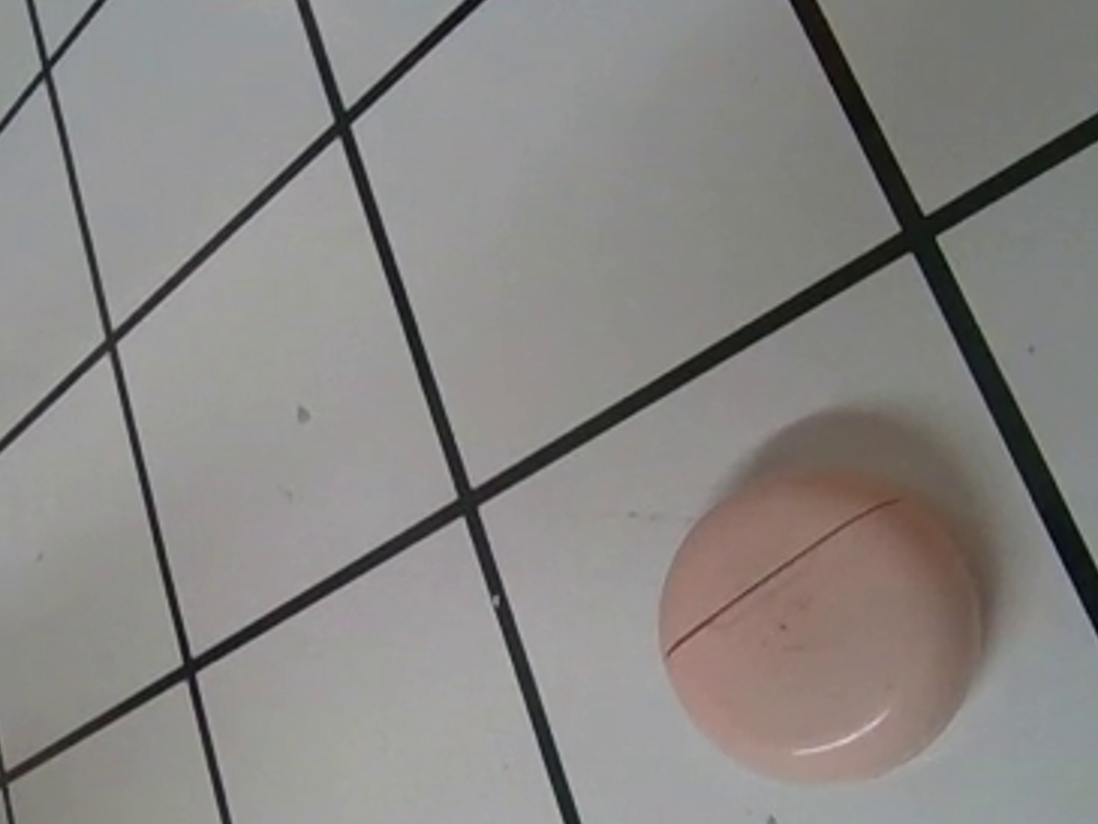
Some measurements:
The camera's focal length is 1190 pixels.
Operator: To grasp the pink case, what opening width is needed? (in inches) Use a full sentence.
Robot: The span of the pink case from edge to edge is 1.9 inches.
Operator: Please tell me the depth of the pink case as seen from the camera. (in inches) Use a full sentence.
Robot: The camera sees the pink case at a depth of 7.0 inches.
